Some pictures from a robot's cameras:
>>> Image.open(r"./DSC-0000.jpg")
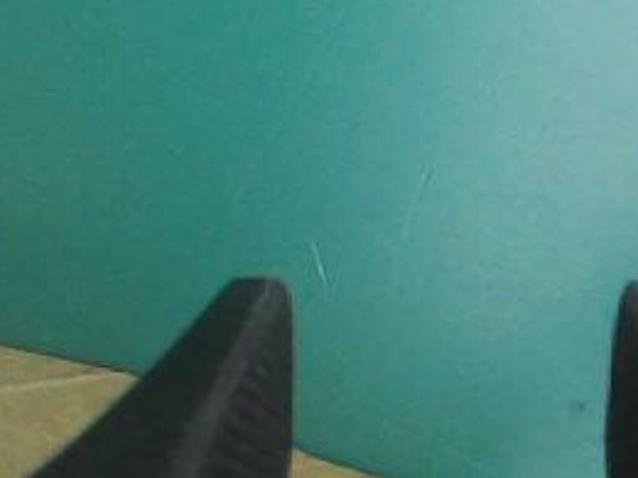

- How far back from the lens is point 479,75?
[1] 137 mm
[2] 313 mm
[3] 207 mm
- 2
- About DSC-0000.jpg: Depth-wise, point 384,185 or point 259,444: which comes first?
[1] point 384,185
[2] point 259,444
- 2
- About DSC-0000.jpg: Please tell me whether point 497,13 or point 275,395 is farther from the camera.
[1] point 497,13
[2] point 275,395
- 1
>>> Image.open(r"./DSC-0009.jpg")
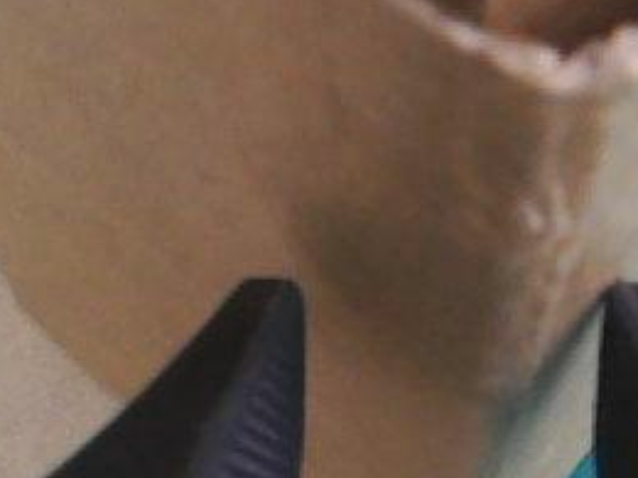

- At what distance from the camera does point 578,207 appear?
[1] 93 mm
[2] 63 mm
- 1
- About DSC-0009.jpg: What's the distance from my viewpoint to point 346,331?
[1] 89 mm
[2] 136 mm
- 2
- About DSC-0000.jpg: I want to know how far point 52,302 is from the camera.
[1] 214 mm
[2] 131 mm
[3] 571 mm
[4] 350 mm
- 4
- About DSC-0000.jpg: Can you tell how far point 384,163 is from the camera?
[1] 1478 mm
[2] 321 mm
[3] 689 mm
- 2
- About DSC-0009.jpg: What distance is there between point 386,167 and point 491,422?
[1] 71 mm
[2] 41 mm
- 2
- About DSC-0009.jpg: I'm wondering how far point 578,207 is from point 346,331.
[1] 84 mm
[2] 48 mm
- 2
